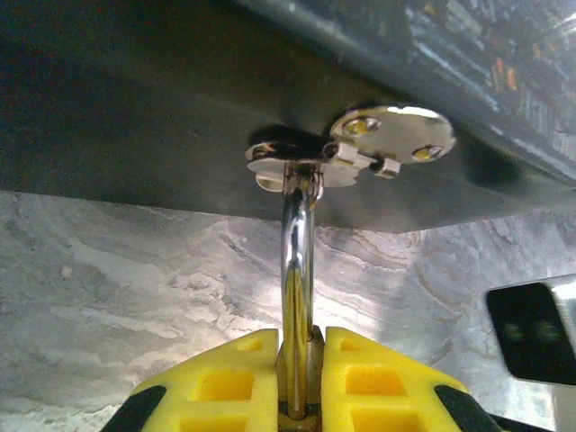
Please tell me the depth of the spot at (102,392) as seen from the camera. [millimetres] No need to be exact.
89 millimetres
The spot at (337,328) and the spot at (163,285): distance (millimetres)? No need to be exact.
52 millimetres
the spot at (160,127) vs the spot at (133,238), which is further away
The spot at (133,238)
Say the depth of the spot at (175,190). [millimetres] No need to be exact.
87 millimetres
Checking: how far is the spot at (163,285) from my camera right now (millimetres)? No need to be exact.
103 millimetres
